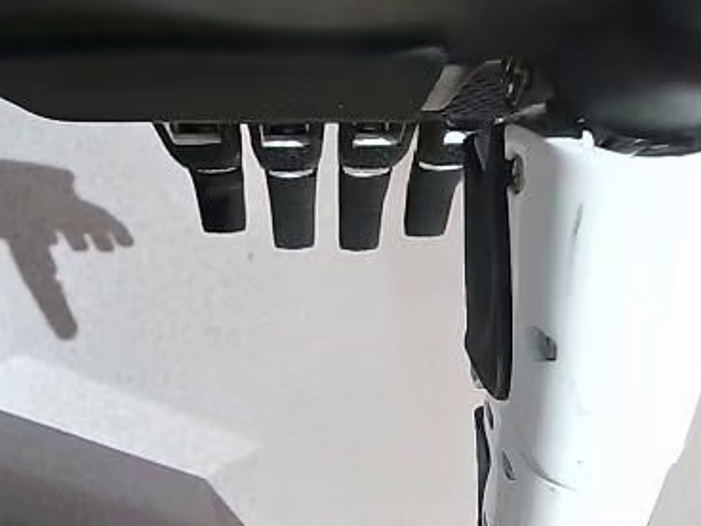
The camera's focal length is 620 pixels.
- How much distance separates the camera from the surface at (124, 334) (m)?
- Approximately 0.63 meters
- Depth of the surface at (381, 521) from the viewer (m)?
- Approximately 0.82 meters
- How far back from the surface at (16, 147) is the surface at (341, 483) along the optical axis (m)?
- Approximately 0.20 meters
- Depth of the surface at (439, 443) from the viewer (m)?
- Approximately 0.89 meters
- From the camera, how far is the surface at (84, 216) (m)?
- Approximately 0.61 meters
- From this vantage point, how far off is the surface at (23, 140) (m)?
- Approximately 0.58 meters
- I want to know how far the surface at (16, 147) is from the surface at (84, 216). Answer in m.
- Approximately 0.09 meters
